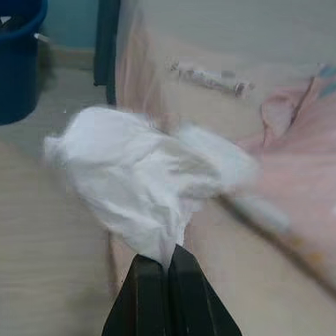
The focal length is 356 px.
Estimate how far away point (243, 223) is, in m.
0.39
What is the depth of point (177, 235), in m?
0.10
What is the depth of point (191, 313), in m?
0.07
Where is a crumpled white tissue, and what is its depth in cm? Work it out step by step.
Pixel: (144, 181)
Endpoints: (94, 106), (197, 211)
Apparent span = √((197 - 94)² + (211 - 106)²) = 147 px
True span ≈ 4.5 cm
Distance from the camera = focal length · true span / apparent span = 356 · 4.5 / 147 = 10.9 cm
